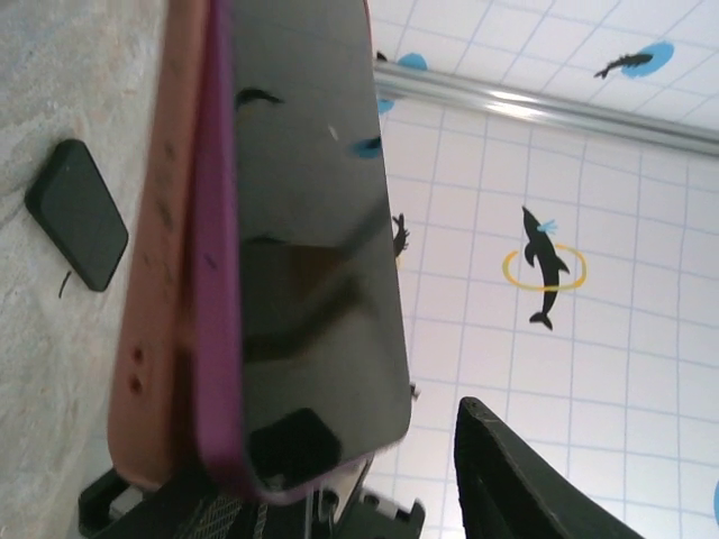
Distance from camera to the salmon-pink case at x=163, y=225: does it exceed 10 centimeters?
No
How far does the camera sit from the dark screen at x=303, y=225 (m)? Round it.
0.08 meters
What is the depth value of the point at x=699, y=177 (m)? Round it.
0.74 meters
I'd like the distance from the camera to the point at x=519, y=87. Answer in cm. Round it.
68 centimeters
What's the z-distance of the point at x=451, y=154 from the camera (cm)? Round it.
69 centimeters
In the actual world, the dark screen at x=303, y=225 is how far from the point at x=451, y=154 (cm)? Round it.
65 centimeters
